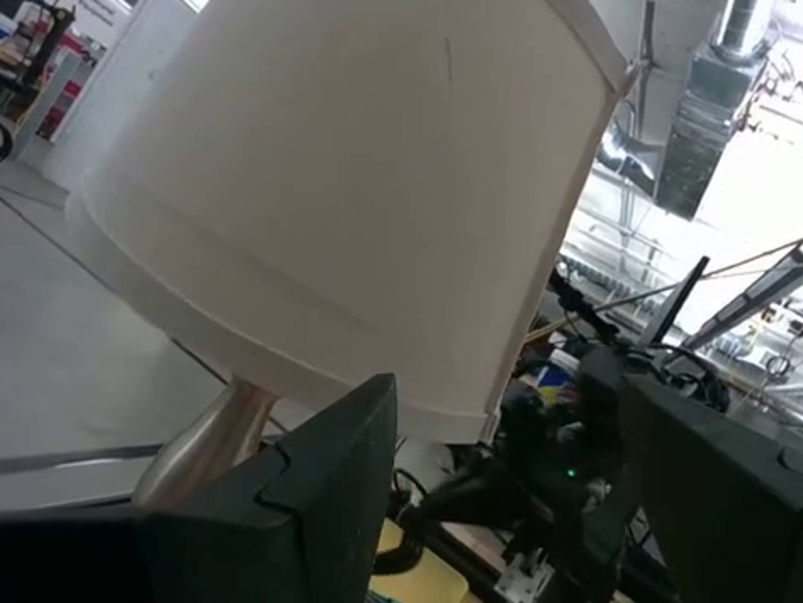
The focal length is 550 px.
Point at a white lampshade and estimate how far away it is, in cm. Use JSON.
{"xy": [318, 211], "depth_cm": 20.8}
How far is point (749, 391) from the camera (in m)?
4.799
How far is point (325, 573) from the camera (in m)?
0.067
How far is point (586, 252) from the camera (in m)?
5.225
